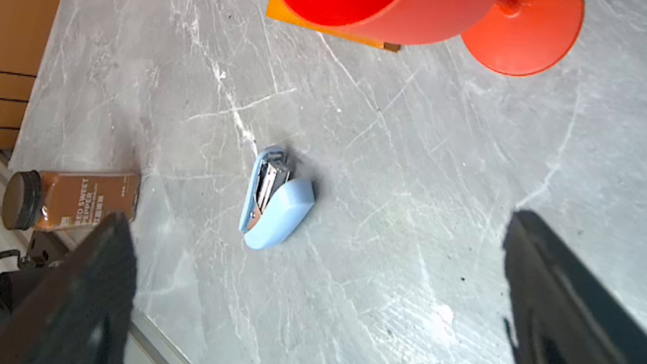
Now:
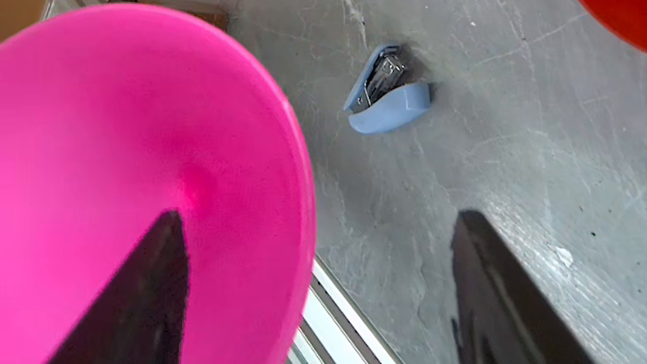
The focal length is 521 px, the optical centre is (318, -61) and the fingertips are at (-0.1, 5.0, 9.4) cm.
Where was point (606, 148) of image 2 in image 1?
[455, 188]
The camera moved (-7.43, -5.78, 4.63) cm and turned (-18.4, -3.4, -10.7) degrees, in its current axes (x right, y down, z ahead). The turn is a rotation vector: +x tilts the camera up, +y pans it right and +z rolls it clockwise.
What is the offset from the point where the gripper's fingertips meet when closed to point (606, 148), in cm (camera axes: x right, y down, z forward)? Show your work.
Match in image 1: (455, 188)
Lens distortion: small
With the camera's turn undone = (455, 188) rotated by (18.4, 3.4, 10.7) degrees = (443, 28)
Shift in x = 443 − 606 = -163 px
Pixels from centre = 443 − 318 = 125 px
Depth = (focal length × move right − pixels from centre × move ahead) ÷ shift = (521 × (-7.43) − 125 × 4.63) ÷ (-163) = (-3871.03 − 578.75) ÷ (-163) = -4449.78 ÷ (-163) = 27.3 cm
Right of the camera ≈ 15.1 cm
Down from the camera ≈ 10.3 cm
Offset = (right, down, depth) − fingertips = (15.1, 10.3, 27.3) − (-0.1, 5.0, 9.4) = (15.2, 5.3, 17.9) cm
Between the fingers? no
